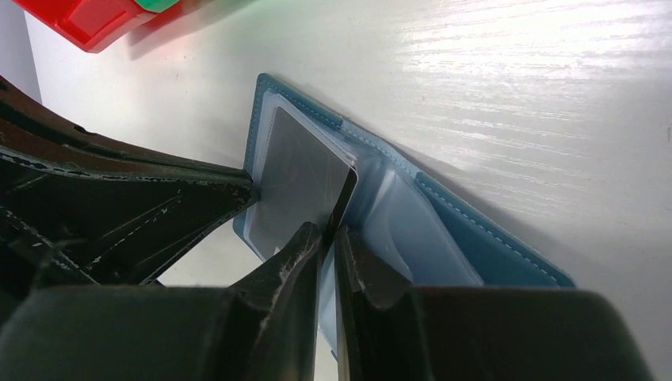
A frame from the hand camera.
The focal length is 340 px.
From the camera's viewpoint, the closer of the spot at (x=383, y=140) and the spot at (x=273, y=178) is the spot at (x=383, y=140).
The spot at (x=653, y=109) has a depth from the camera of 0.09 m.
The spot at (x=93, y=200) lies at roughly 0.14 m from the camera.
